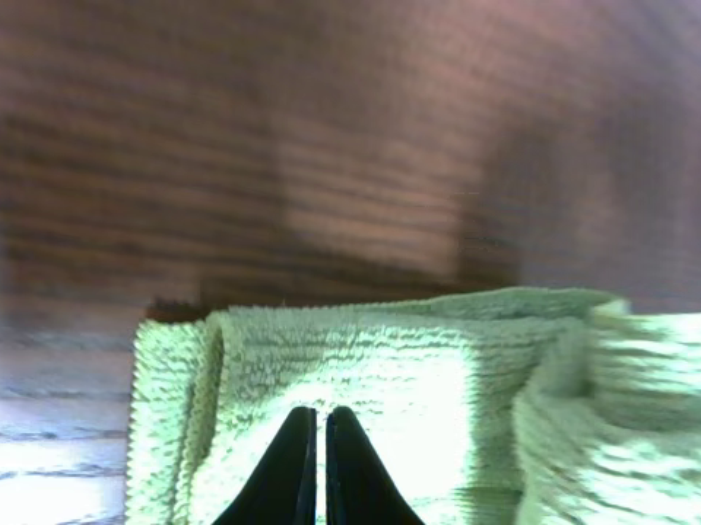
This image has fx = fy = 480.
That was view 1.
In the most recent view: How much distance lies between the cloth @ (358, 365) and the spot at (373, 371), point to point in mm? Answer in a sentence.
I get 6 mm.

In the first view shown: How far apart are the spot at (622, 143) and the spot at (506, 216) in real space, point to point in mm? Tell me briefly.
Looks like 73 mm.

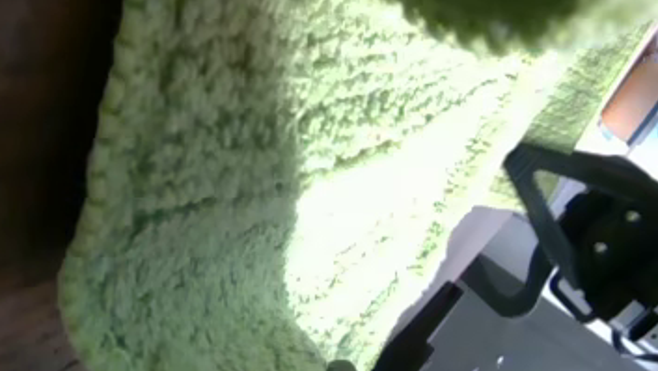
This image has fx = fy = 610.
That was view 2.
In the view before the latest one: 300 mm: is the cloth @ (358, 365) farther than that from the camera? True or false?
False.

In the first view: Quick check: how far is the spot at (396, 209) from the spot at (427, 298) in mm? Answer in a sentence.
It's about 34 mm.

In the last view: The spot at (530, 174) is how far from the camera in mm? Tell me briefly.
Depth: 295 mm.

